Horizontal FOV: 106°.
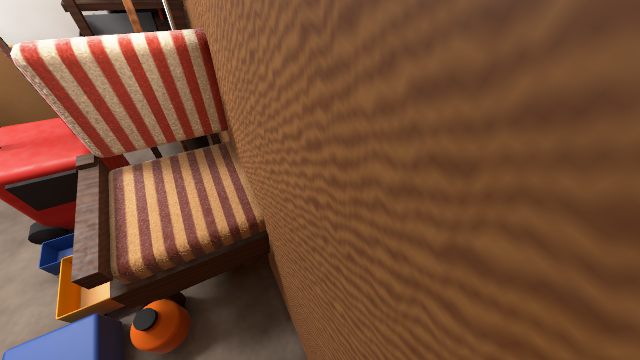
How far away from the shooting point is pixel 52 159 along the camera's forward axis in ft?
4.41

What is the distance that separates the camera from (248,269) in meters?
1.70

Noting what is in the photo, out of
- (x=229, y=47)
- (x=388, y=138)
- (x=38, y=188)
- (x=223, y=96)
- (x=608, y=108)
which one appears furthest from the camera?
(x=38, y=188)

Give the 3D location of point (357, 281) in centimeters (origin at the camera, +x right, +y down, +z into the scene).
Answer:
(5.7, 15.4, 37.1)

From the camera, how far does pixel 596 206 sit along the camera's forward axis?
10.5 cm

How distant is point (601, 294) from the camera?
0.369 feet

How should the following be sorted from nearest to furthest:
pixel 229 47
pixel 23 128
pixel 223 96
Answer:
pixel 229 47 < pixel 223 96 < pixel 23 128

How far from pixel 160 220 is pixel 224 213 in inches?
10.79

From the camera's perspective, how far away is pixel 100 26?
5.598 feet

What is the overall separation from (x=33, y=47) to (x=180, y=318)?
131.4 centimetres

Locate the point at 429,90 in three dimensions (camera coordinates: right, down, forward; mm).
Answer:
(72, -58, 160)

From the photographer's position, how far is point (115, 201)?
3.734ft

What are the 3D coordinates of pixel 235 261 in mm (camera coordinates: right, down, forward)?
(-441, 426, 1275)

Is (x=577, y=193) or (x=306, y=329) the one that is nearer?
(x=577, y=193)

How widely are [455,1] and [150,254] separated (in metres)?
1.24

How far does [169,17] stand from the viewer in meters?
1.32

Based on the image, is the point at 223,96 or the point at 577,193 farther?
the point at 223,96

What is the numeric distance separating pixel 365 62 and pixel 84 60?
116.4cm

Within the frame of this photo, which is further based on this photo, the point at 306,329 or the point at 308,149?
the point at 306,329

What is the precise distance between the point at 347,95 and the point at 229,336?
1667mm

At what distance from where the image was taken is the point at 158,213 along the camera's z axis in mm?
1123

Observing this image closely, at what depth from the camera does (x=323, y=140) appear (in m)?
0.33

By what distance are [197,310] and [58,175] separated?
109.3cm
